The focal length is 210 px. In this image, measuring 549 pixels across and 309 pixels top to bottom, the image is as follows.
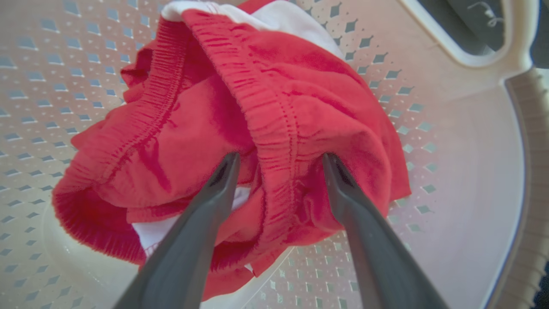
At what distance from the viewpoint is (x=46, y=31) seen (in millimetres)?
90

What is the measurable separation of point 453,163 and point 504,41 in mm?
56

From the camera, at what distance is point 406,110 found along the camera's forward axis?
12.0cm

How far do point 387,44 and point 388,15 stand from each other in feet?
0.045

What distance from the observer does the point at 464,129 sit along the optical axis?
0.323 feet

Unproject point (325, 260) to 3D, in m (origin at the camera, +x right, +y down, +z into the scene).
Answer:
(0.036, 0.079, 0.146)

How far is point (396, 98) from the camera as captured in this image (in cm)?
12.1

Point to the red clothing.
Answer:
[300,99]

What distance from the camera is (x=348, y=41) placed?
11.7cm

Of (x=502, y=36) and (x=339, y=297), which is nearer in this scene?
(x=502, y=36)

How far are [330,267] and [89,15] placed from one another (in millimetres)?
202

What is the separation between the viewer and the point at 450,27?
0.276 feet

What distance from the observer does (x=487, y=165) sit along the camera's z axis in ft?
0.298

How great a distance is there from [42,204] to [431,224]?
24.9 centimetres

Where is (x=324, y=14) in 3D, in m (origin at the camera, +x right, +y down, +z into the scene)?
(0.027, -0.073, 0.113)

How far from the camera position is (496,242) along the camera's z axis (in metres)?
0.080

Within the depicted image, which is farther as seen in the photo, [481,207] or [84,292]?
[84,292]

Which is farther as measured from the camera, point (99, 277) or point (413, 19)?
point (99, 277)
